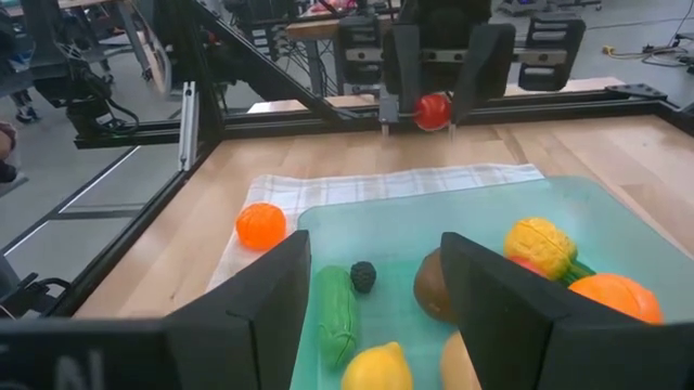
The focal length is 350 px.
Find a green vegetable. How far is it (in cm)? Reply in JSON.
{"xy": [338, 326], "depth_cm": 25.2}
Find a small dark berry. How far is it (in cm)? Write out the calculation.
Location: (362, 274)
Edges: (363, 261), (363, 293)
Span in pixels = 293 − 261 = 32 px
Real span ≈ 2.7 cm
Depth = focal length × real span / span in pixels = 350 × 2.7 / 32 = 29.5 cm
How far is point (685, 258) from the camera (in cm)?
22.0
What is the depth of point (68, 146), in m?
3.073
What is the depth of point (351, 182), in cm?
46.7
